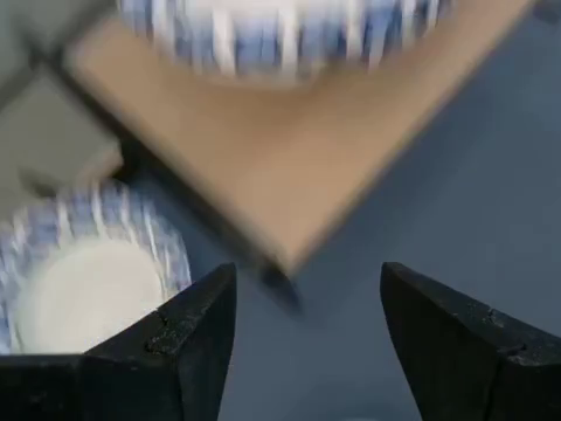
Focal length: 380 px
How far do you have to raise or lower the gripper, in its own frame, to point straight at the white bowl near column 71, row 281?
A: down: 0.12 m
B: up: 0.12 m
A
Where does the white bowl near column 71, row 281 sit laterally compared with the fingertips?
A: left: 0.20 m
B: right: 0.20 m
A
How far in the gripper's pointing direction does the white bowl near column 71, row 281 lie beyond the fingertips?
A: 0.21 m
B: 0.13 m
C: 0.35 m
A
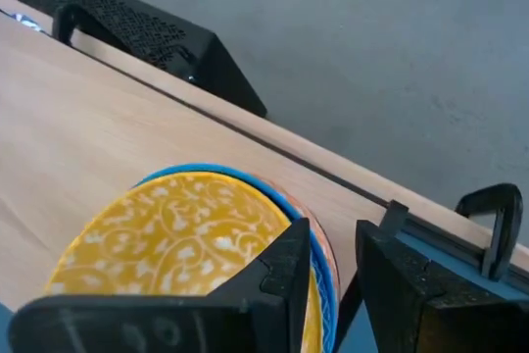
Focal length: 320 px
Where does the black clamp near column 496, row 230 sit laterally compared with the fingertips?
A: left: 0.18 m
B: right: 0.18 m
B
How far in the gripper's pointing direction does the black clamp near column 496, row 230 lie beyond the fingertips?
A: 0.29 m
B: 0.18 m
B
